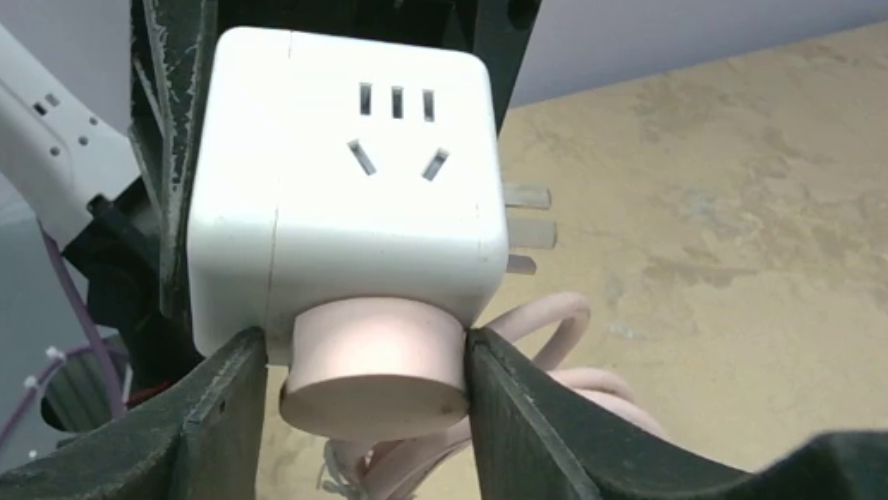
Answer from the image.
Operator: Determine the left-right offset of the plug from the fingertips.
Robot: About 0.4 cm to the left, I think.
Operator: How far does the camera sit from the plug?
Robot: Approximately 12.8 cm.
